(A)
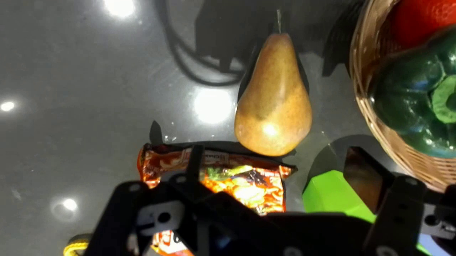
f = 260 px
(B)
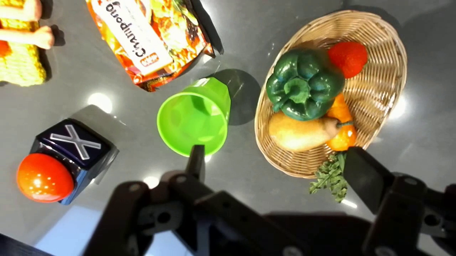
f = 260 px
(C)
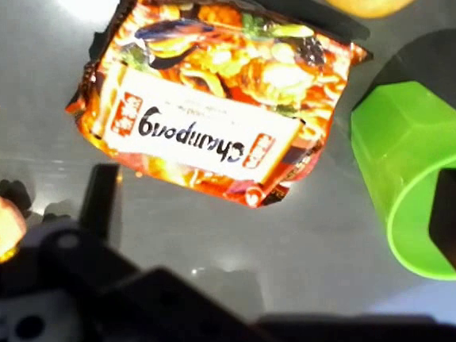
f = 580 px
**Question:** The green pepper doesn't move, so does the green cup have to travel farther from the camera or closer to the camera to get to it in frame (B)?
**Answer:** closer

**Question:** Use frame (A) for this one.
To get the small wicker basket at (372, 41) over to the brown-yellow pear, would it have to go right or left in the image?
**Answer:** left

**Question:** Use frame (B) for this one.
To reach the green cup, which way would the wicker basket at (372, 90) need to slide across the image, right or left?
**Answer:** left

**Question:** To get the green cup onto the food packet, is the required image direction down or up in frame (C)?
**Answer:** up

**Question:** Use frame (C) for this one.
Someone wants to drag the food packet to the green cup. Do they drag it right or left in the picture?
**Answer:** right

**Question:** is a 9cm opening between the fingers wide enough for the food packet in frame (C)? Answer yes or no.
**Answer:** no

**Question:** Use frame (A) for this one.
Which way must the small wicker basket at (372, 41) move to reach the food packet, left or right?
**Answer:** left

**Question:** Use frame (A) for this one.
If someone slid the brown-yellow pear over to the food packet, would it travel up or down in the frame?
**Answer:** down

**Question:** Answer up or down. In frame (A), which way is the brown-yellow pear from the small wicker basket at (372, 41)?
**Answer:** down

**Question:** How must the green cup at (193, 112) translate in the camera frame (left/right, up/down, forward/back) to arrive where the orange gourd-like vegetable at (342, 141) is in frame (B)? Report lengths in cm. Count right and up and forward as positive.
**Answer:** (21.0, -4.3, -5.8)

